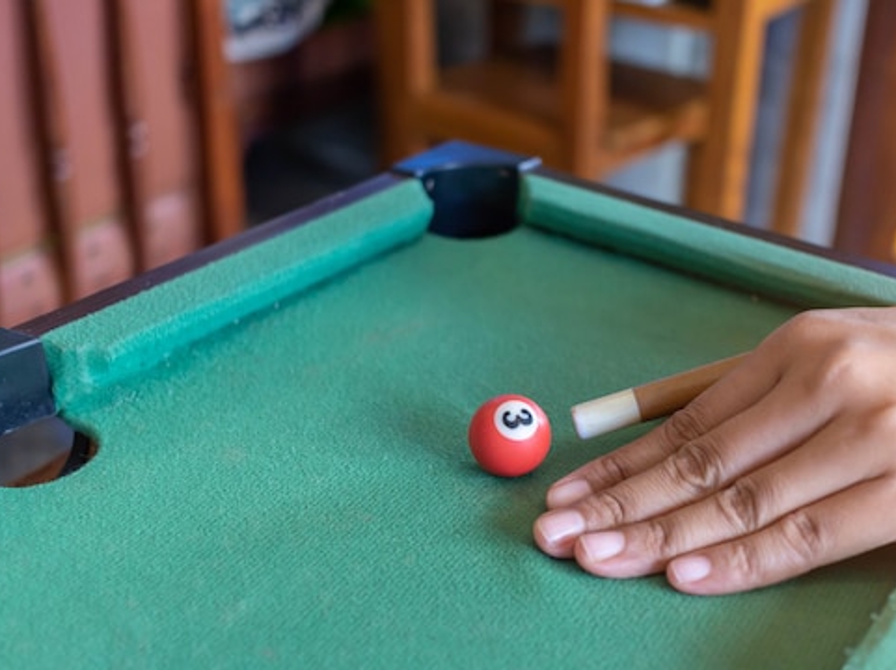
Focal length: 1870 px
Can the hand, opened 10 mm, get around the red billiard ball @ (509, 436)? no
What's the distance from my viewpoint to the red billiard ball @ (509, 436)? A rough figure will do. Around 594 mm.
